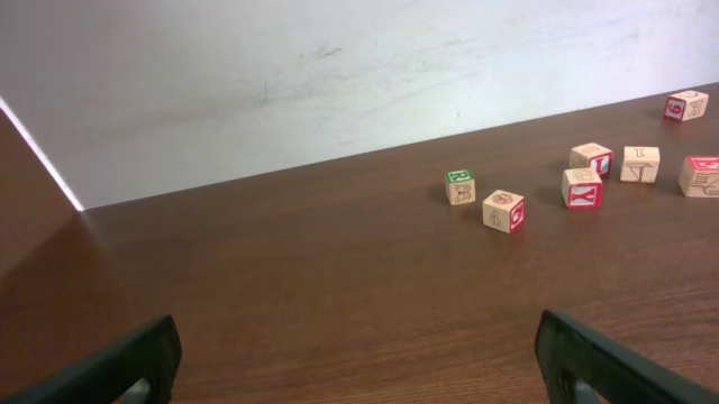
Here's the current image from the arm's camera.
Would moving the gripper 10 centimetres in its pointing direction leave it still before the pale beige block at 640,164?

yes

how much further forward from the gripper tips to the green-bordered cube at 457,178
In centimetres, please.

32.4 centimetres

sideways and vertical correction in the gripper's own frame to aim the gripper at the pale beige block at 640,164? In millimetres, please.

right by 299 millimetres / down by 61 millimetres

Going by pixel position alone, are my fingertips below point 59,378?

no

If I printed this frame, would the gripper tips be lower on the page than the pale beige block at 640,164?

yes

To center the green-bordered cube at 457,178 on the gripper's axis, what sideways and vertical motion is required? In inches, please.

right by 4.5 inches / down by 3.6 inches

